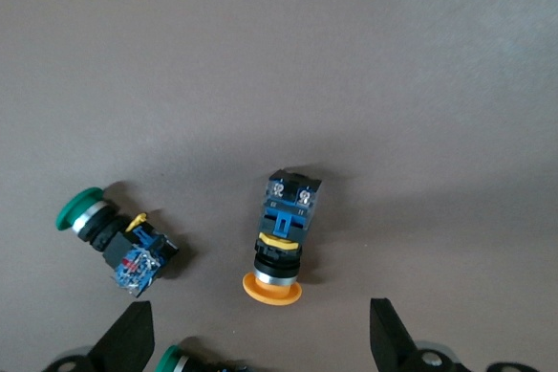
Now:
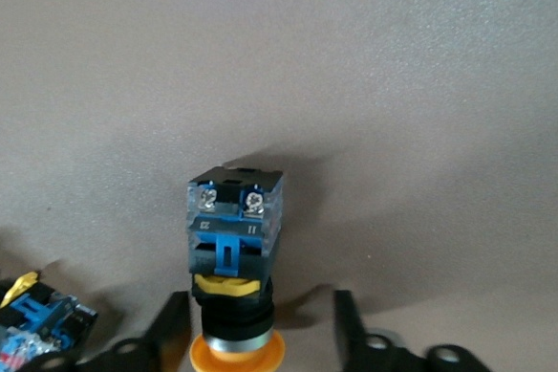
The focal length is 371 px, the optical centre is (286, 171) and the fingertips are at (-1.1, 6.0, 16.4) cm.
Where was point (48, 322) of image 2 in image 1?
[153, 246]
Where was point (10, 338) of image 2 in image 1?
[133, 250]
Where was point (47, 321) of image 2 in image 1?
[152, 246]
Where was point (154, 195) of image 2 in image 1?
[234, 178]
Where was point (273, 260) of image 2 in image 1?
[306, 234]
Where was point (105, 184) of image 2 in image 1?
[203, 165]
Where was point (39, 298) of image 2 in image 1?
[146, 231]
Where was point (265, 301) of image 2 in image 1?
[297, 257]
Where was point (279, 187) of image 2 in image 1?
[319, 190]
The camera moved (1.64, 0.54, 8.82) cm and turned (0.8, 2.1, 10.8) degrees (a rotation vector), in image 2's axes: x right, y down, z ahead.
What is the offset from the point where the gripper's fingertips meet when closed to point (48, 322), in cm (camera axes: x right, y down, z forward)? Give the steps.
Match in image 1: (153, 246)
Lens distortion: small
Corrected for the turn = (153, 246) rotated by (-0.8, -2.1, -10.8) degrees = (154, 278)
Disparity in x = 154 - 48 = 106 px
Pixels from centre = 154 - 286 = -132 px
Depth = (focal length × move right - pixels from centre × move ahead) / disparity = (371 × 1.64 - (-132) × 8.82) / 106 = (608.44 - (-1164.24)) / 106 = 1772.68 / 106 = 16.7 cm
Right of the camera ≈ -10.9 cm
Down from the camera ≈ 6.9 cm
Offset = (right, down, depth) - fingertips = (-10.9, 6.9, 16.7) - (-1.1, 6.0, 16.4) = (-9.8, 0.9, 0.3) cm
Between the fingers? no
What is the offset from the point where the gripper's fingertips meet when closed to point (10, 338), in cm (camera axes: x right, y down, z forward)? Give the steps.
Match in image 1: (133, 250)
Lens distortion: small
Corrected for the turn = (133, 250) rotated by (-0.8, -2.1, -10.8) degrees = (135, 286)
Disparity in x = 135 - 10 = 125 px
Pixels from centre = 135 - 286 = -151 px
Depth = (focal length × move right - pixels from centre × move ahead) / disparity = (371 × 1.64 - (-151) × 8.82) / 125 = (608.44 - (-1331.82)) / 125 = 1940.26 / 125 = 15.5 cm
Right of the camera = (x - centre x) × depth / focal length = (10 - 286) × 15.5 / 371 = -11.5 cm
Down from the camera = (y - centre y) × depth / focal length = (338 - 171) × 15.5 / 371 = 7.0 cm
Offset = (right, down, depth) - fingertips = (-11.5, 7.0, 15.5) - (-1.1, 6.0, 16.4) = (-10.4, 1.0, -0.9) cm
Between the fingers? no
